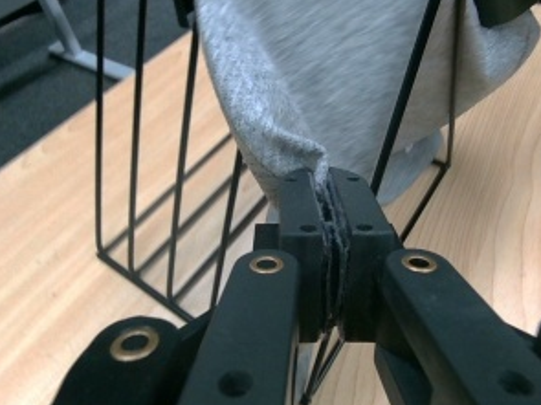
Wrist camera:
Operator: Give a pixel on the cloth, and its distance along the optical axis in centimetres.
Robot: (332,79), 16.5 centimetres
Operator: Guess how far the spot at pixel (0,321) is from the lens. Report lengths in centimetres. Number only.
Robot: 24.1
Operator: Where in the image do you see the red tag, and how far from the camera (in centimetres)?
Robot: not visible
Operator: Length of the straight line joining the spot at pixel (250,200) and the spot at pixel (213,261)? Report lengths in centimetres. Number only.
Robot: 5.4
